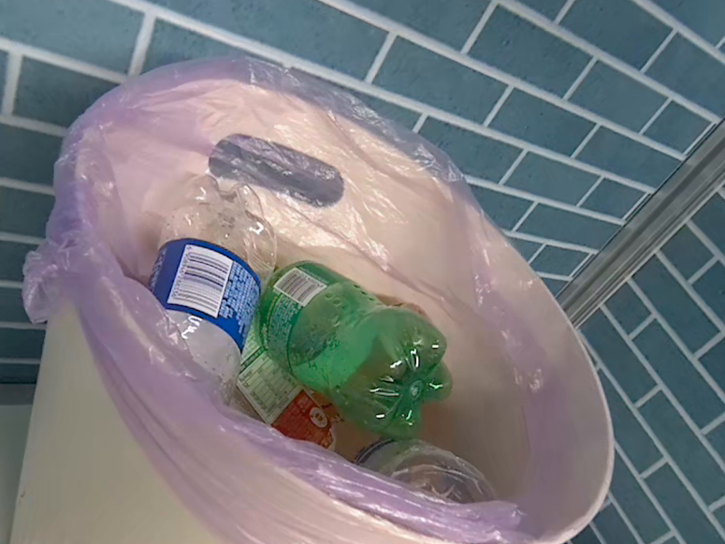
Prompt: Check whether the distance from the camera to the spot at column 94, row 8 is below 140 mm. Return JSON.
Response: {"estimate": false}

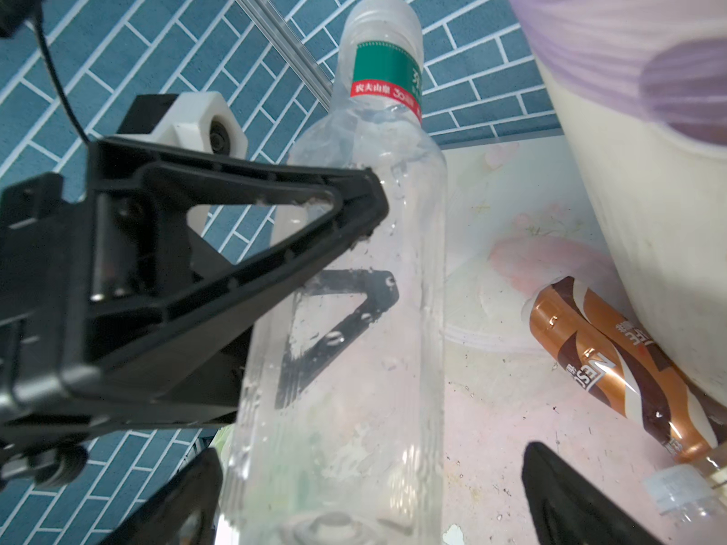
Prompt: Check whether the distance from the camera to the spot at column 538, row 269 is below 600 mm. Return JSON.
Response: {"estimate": true}

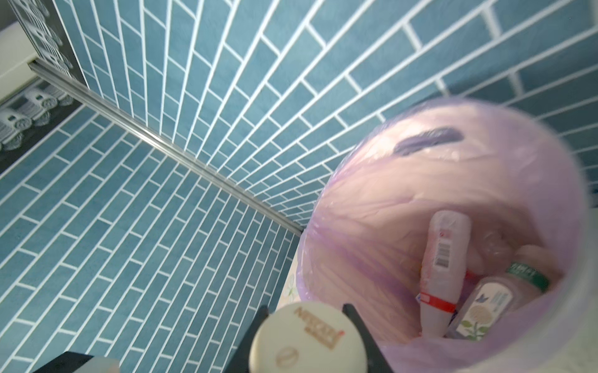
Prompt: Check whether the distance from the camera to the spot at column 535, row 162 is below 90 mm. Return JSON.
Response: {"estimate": false}

